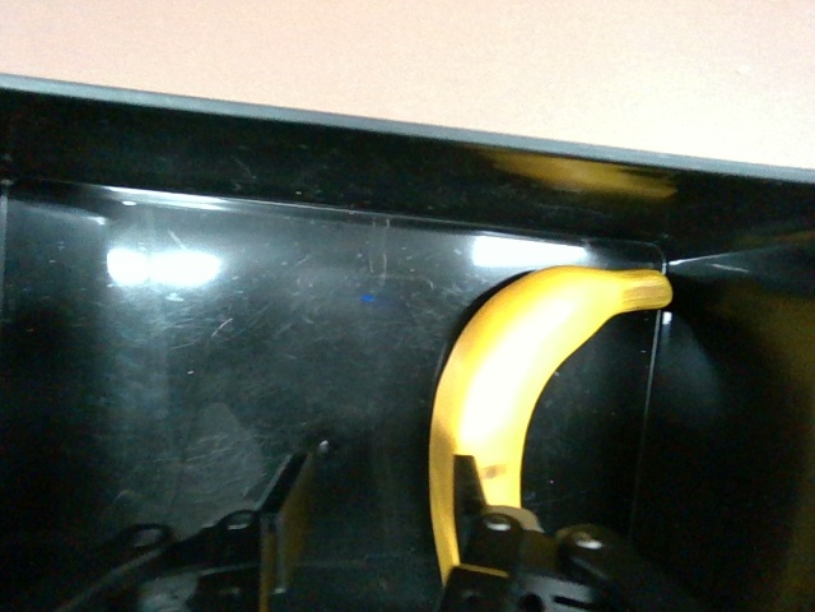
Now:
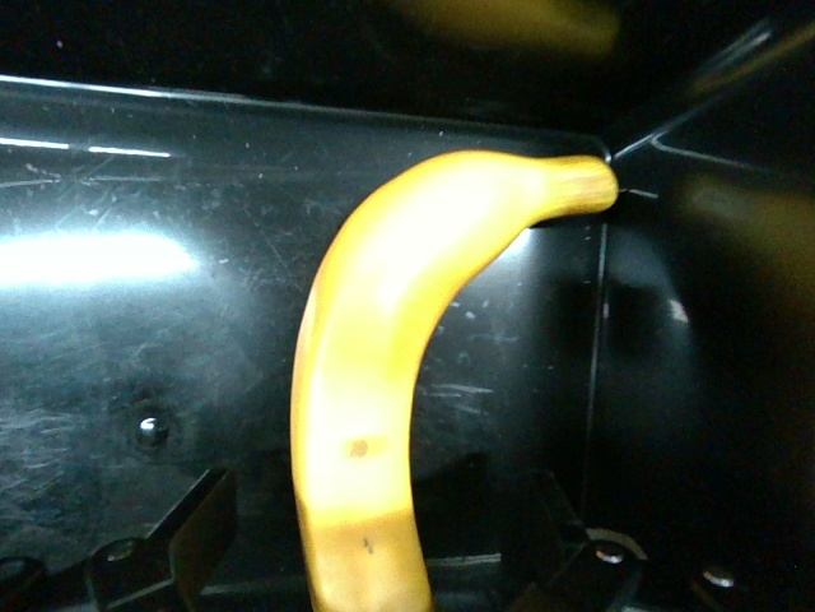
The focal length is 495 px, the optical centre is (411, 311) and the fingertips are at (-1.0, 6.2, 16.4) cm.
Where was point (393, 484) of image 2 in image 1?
[509, 496]
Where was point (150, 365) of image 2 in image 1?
[330, 401]
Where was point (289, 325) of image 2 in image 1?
[427, 377]
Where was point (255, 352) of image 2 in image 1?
[402, 395]
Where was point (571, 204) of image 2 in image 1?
[638, 305]
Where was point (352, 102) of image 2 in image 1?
[481, 220]
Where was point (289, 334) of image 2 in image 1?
[427, 383]
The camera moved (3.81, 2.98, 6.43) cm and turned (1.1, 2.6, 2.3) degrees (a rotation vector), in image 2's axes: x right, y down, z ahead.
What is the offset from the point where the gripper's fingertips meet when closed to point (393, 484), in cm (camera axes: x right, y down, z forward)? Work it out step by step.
Match in image 1: (509, 496)
Lens distortion: small
Corrected for the turn = (509, 496) rotated by (-1.1, -2.6, -2.3) degrees = (494, 502)
Shift in x = 494 - 393 = 101 px
Pixels from centre = 494 - 411 = 83 px
Depth = (focal length · move right - pixels from centre · move ahead) / shift = (495 · 3.81 - 83 · 6.43) / 101 = (1885.95 - 533.69) / 101 = 1352.26 / 101 = 13.4 cm
Right of the camera = (x - centre x) · depth / focal length = (393 - 411) · 13.4 / 495 = -0.5 cm
Down from the camera = (y - centre y) · depth / focal length = (484 - 311) · 13.4 / 495 = 4.7 cm
Offset = (right, down, depth) - fingertips = (-0.5, 4.7, 13.4) - (-1.0, 6.2, 16.4) = (0.5, -1.5, -3.0) cm
Would the fingertips close on that exact spot? maybe
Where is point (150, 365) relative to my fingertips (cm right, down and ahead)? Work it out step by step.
Match in image 1: (330, 401)
Lens distortion: small
Corrected for the turn = (330, 401) rotated by (-1.1, -2.6, -2.3) degrees = (310, 415)
Shift in x = 310 - 150 = 160 px
Pixels from centre = 310 - 411 = -101 px
Depth = (focal length · move right - pixels from centre · move ahead) / shift = (495 · 3.81 - (-101) · 6.43) / 160 = (1885.95 - (-649.43)) / 160 = 2535.38 / 160 = 15.8 cm
Right of the camera = (x - centre x) · depth / focal length = (150 - 411) · 15.8 / 495 = -8.3 cm
Down from the camera = (y - centre y) · depth / focal length = (365 - 311) · 15.8 / 495 = 1.7 cm
Offset = (right, down, depth) - fingertips = (-8.3, 1.7, 15.8) - (-1.0, 6.2, 16.4) = (-7.3, -4.5, -0.6) cm
Would the fingertips close on that exact spot? no
